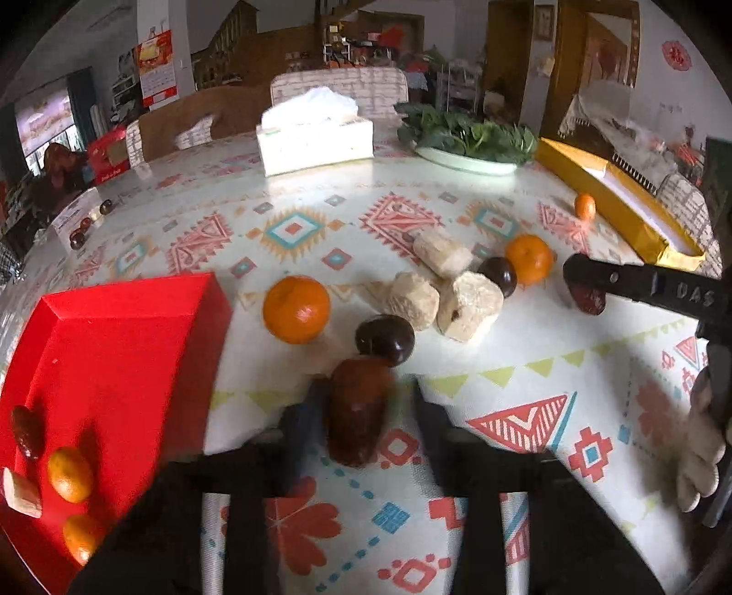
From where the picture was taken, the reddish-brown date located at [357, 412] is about 10 centimeters away.
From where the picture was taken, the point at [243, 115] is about 61 centimeters away.
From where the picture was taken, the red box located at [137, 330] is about 15 centimeters away.
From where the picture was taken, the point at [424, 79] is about 196 centimeters away.
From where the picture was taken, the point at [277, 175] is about 30 centimeters away.
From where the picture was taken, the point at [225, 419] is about 12 centimeters away.
